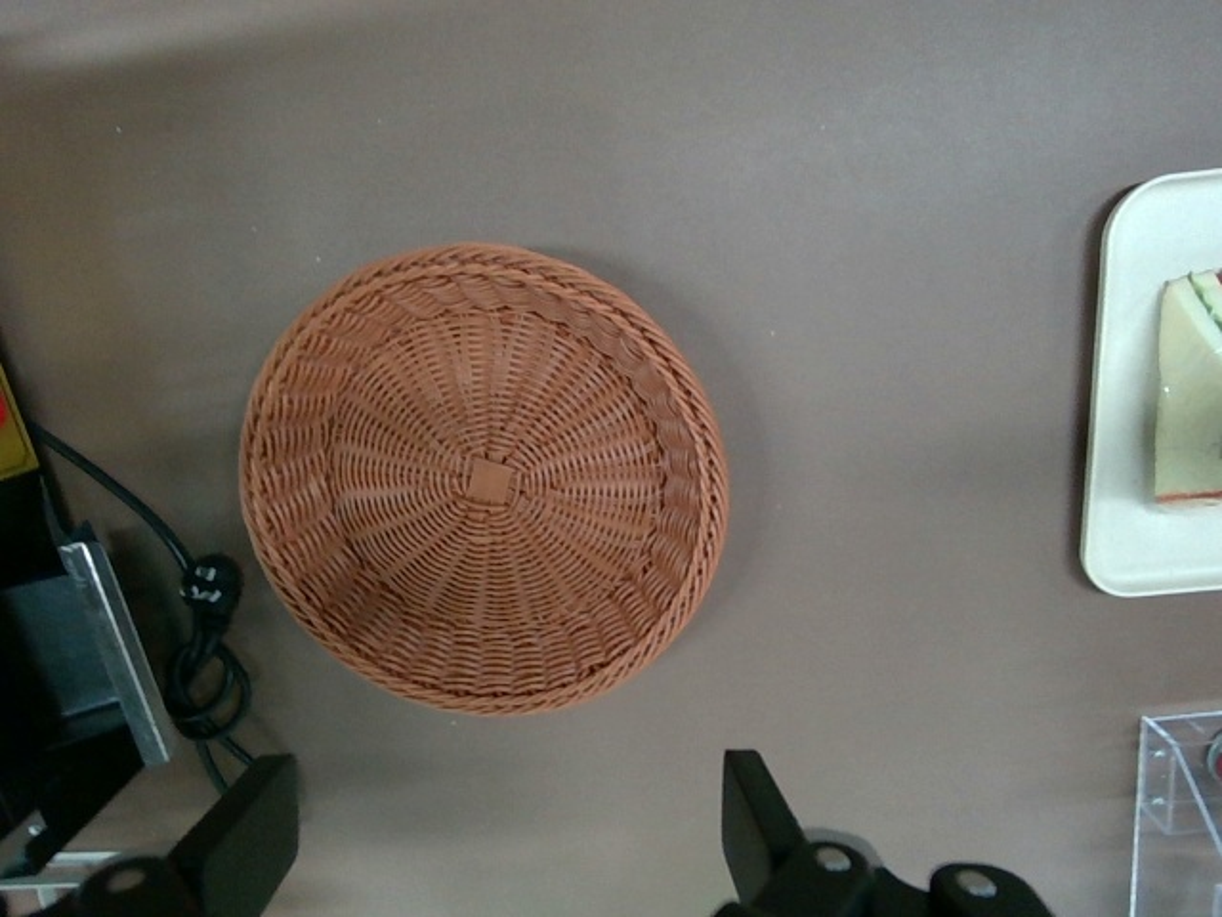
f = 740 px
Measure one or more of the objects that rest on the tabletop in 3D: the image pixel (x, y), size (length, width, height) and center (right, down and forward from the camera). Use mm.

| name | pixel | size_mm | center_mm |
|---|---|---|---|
| brown wicker basket | [482, 478] | [281, 280, 58] | [-76, 18, 465] |

